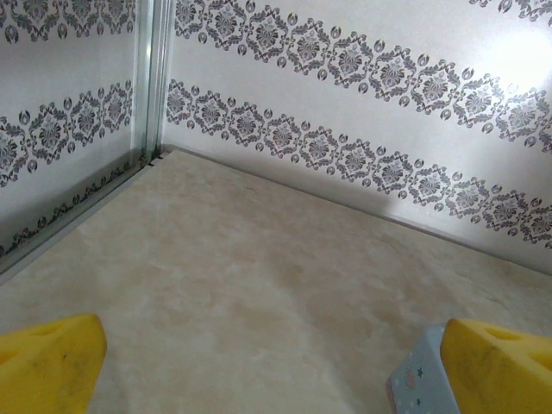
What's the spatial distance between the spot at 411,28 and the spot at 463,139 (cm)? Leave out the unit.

16.8

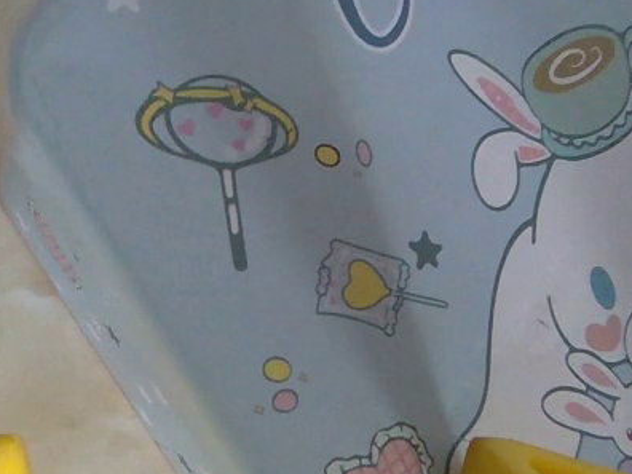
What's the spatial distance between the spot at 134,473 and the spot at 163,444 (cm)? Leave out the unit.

1.2

